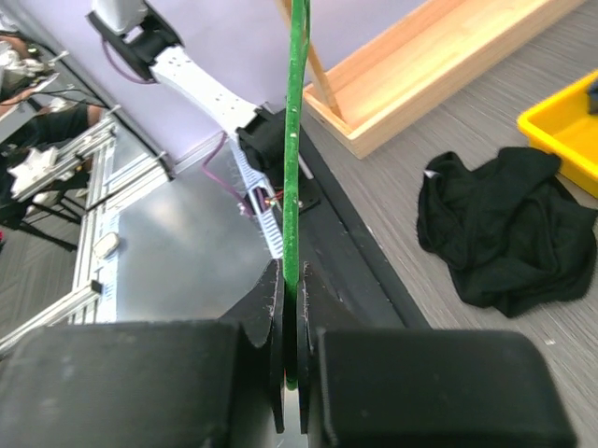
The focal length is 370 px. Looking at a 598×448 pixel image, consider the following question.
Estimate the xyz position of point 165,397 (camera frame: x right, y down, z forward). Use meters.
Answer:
(-0.012, 0.015, 0.032)

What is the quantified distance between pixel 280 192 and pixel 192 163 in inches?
13.19

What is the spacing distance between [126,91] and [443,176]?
692 mm

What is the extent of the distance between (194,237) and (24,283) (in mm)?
2533

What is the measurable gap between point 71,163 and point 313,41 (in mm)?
943

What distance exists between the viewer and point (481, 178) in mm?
469

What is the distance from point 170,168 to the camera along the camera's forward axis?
91.3cm

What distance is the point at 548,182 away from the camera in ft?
1.35

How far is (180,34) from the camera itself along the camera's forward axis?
30.07 inches

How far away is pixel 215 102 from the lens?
1.962ft

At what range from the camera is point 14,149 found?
1.28 metres

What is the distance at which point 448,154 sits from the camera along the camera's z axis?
50.3 cm

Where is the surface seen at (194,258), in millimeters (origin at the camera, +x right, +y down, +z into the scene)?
(-203, 67, 704)

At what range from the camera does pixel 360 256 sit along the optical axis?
0.55 metres

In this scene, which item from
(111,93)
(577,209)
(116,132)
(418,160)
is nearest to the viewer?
(577,209)

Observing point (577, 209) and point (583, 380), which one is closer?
point (583, 380)

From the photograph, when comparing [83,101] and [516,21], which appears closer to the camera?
[516,21]

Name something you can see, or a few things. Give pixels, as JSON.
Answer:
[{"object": "wooden stand", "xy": [439, 65]}, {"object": "hanger", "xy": [297, 140]}]
